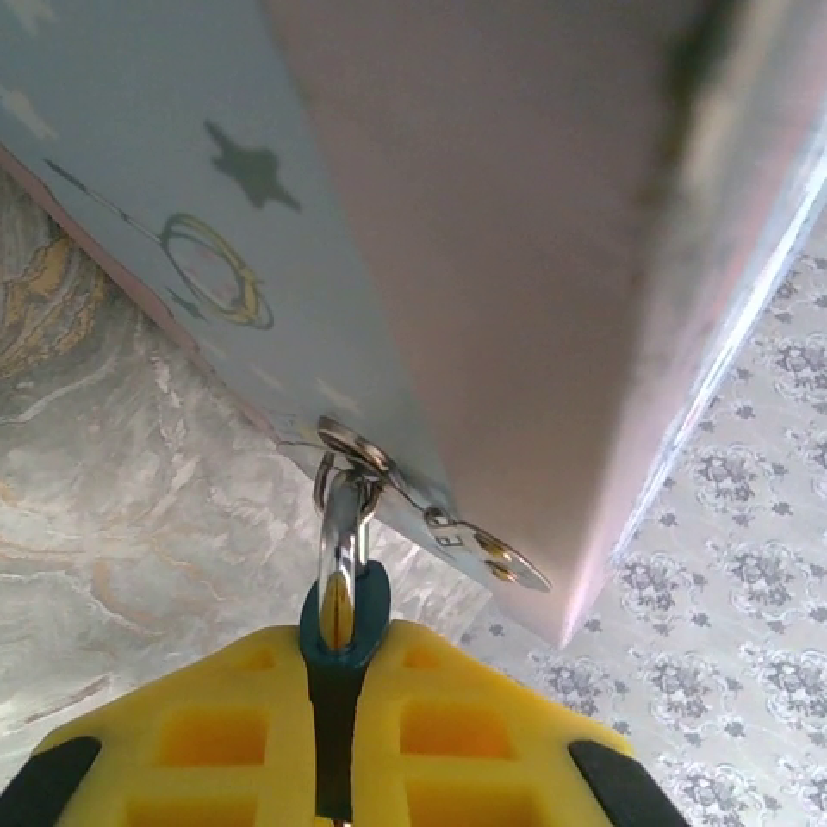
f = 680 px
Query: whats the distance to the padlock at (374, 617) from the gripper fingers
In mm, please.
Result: approx. 12 millimeters
